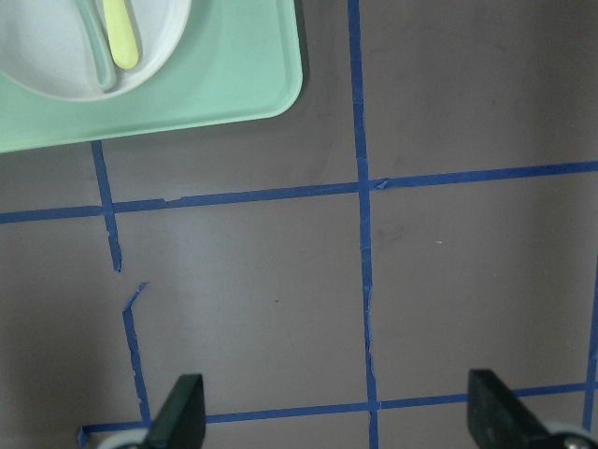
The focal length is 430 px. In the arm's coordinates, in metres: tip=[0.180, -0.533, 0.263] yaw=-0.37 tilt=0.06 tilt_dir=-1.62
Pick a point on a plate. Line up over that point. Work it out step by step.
Plate: at (44, 50)
Going straight down, the gripper lands at: (309, 240)
Gap right in the image ≈ -0.227 m
Gap up in the image ≈ 0.178 m
Image right, in the arm's axes = (cos(yaw), sin(yaw)) = (cos(-0.37), sin(-0.37)) = (0.932, -0.362)
Image up, in the arm's axes = (-sin(yaw), cos(yaw)) = (0.362, 0.932)
Move = gap right × image right + gap up × image up = -0.227 × (0.932, -0.362) + 0.178 × (0.362, 0.932) = (-0.147, 0.248) m
New position = tip + move = (0.180, -0.533) + (-0.147, 0.248) = (0.033, -0.285) m
Length of the move = √((-0.147)² + 0.248²) = 0.288 m
Already lined up (within 0.02 m)? 0.288 ≥ 0.02, so no
